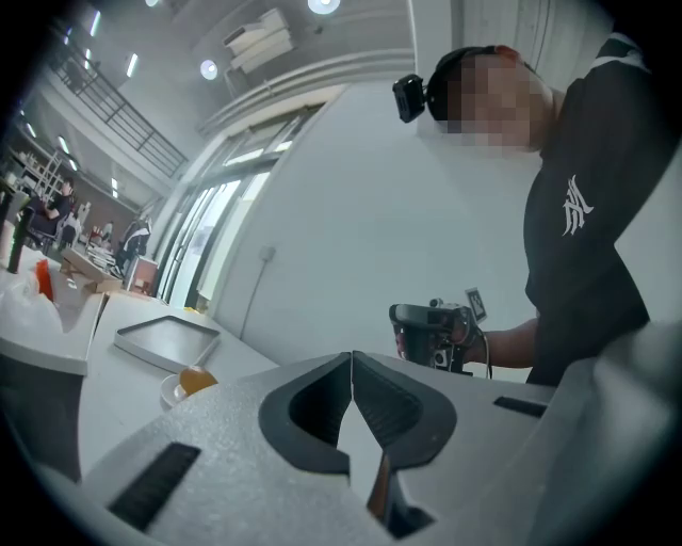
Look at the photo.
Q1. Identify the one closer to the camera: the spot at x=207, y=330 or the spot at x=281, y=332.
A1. spot at x=207, y=330

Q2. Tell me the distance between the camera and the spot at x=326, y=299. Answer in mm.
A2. 774

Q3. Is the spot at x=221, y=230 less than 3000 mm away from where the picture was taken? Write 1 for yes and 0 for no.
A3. 1

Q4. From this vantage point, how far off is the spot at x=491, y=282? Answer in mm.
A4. 606

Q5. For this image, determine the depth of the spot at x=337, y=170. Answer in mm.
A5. 1040

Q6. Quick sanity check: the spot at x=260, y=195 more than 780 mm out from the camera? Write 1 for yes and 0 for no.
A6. 1

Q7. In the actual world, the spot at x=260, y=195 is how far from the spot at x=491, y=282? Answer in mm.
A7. 1619

